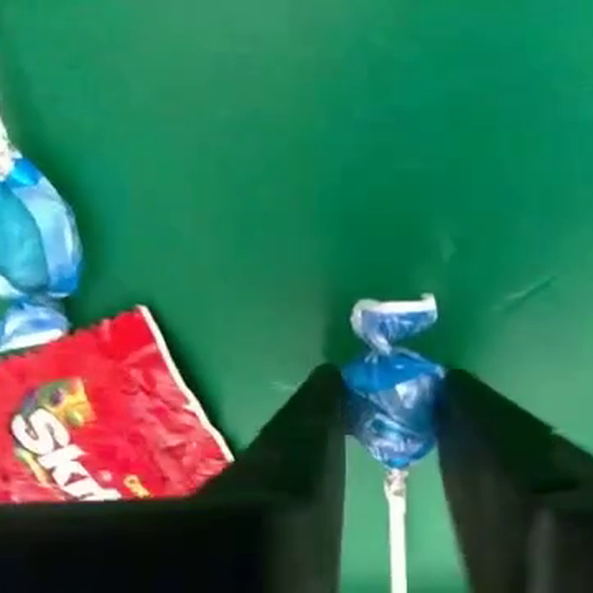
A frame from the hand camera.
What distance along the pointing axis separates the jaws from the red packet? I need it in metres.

0.006 meters

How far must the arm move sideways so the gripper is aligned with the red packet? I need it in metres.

0.072 meters left

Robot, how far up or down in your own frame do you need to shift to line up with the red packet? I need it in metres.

0.012 meters down

